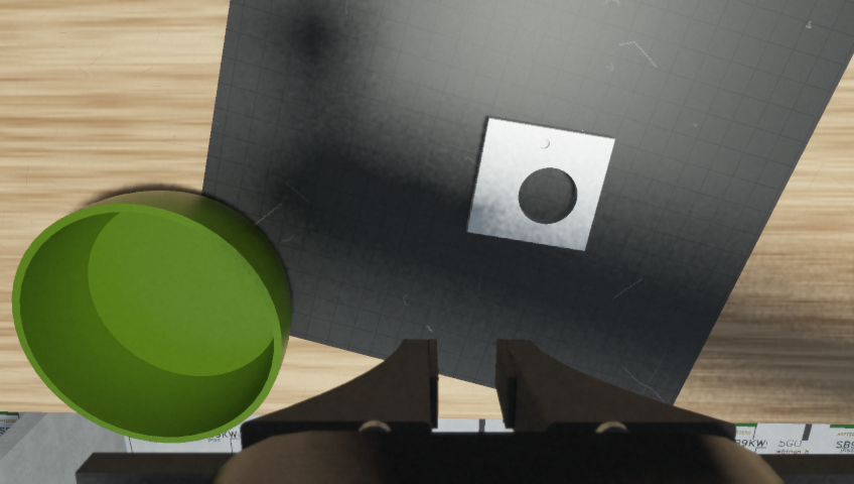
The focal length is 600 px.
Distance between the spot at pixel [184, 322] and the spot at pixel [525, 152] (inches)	9
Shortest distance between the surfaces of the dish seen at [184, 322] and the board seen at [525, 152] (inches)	4
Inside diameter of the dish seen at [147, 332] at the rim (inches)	5
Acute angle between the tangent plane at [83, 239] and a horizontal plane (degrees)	75
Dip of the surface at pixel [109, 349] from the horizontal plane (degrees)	73
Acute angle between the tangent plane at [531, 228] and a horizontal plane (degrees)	1
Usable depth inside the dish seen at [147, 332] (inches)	2
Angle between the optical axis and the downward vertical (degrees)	21
